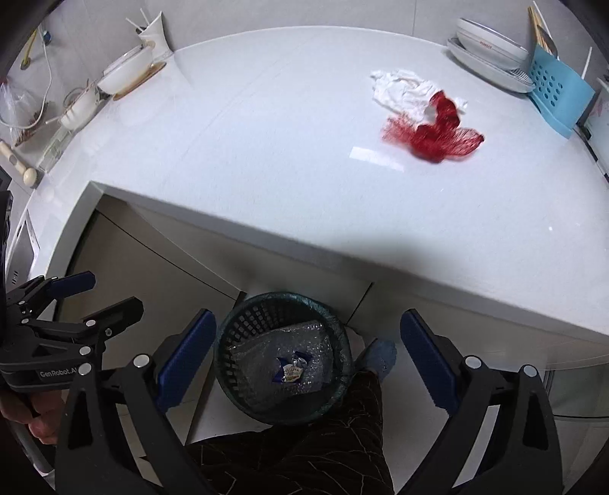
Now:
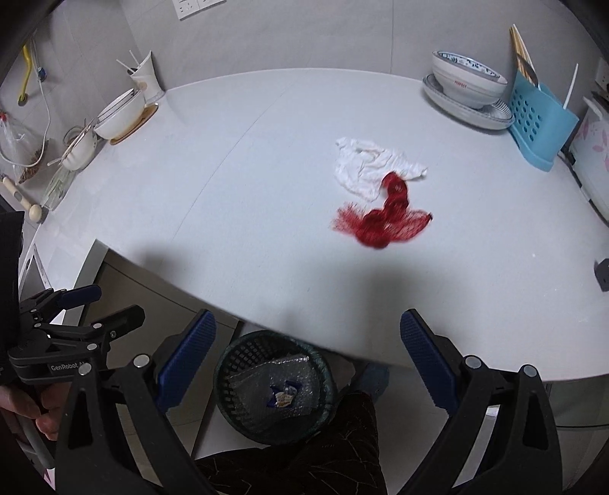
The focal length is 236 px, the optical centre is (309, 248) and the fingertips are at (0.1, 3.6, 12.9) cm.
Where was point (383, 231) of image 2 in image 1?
[437, 144]
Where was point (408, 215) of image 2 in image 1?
[460, 134]
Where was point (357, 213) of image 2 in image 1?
[409, 125]
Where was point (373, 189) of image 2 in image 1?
[417, 111]
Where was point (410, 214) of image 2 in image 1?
[461, 133]
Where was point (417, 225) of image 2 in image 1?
[470, 144]
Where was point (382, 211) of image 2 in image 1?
[433, 127]
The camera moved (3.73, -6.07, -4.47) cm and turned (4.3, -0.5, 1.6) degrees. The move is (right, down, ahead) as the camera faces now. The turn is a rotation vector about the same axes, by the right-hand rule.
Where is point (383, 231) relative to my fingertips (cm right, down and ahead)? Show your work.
Match in image 1: (437, 144)
Lens distortion: too large to triangulate
Depth by eye ≈ 20.6 cm
Right of the camera = (x - centre x) × depth / focal length = (383 - 309) × 20.6 / 236 = 6.5 cm
Down from the camera = (y - centre y) × depth / focal length = (231 - 248) × 20.6 / 236 = -1.5 cm
Offset = (right, down, depth) - fingertips = (6.5, -1.5, 20.6) - (0.1, 3.6, 12.9) = (6.4, -5.1, 7.7) cm
Between the fingers? no
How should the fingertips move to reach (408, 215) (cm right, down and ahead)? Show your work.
Match in image 1: (460, 134)
Lens distortion: too large to triangulate
Depth by eye ≈ 20.9 cm
Right of the camera ≈ 9.4 cm
Down from the camera ≈ -3.1 cm
Offset = (right, down, depth) - fingertips = (9.4, -3.1, 20.9) - (0.1, 3.6, 12.9) = (9.3, -6.7, 8.0) cm
Between the fingers? no
